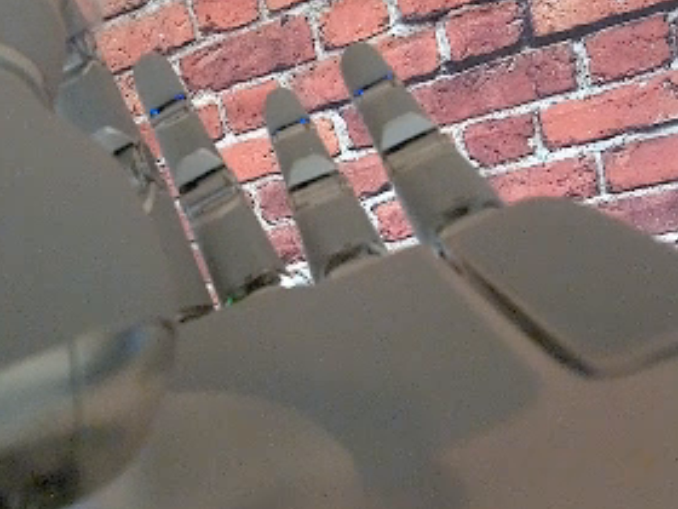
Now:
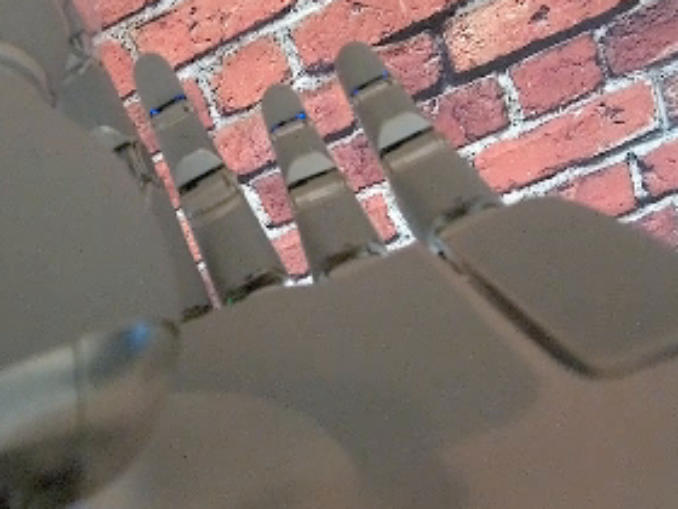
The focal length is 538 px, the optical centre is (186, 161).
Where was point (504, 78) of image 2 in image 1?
[578, 46]
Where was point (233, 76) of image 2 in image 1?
[338, 17]
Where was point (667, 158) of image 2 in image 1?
out of view
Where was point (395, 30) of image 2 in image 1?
out of view
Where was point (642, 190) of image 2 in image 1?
out of view
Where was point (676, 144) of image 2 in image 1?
out of view
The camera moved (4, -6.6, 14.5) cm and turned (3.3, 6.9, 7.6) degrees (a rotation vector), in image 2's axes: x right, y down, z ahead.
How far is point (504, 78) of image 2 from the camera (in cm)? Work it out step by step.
Same point in image 1: (578, 46)
Lens distortion: small, but non-square pixels can throw off triangulation
Depth ~ 56.7 cm
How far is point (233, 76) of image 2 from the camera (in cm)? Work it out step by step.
Same point in image 1: (338, 17)
Lens distortion: small, but non-square pixels can throw off triangulation
Depth ~ 58.4 cm
